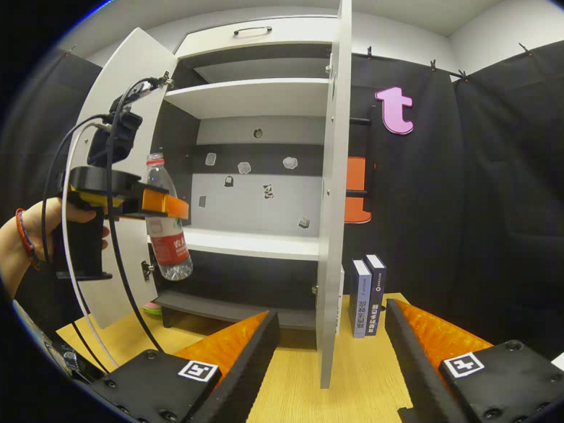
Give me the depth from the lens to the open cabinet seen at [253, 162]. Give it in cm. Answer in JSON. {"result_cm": 77.4}
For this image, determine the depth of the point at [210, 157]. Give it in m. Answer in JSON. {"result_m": 0.788}
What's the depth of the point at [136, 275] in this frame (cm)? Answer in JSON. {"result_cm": 47.7}
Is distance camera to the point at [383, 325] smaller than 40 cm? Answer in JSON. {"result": false}
